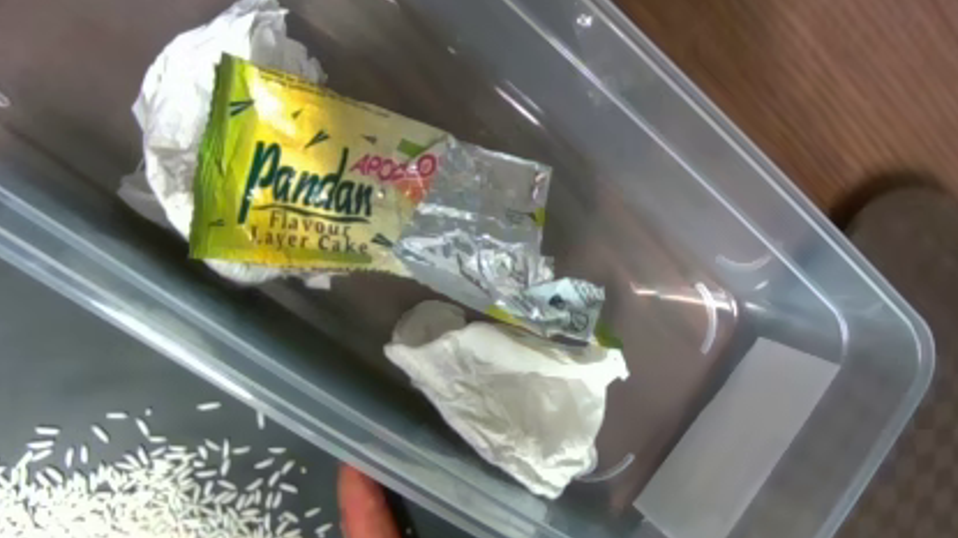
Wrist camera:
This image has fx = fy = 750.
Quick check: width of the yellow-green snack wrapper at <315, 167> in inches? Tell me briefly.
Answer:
Measured across, the yellow-green snack wrapper at <315, 167> comes to 2.6 inches.
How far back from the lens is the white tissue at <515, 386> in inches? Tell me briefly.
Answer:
Along the camera's viewing axis, the white tissue at <515, 386> is 10.4 inches out.
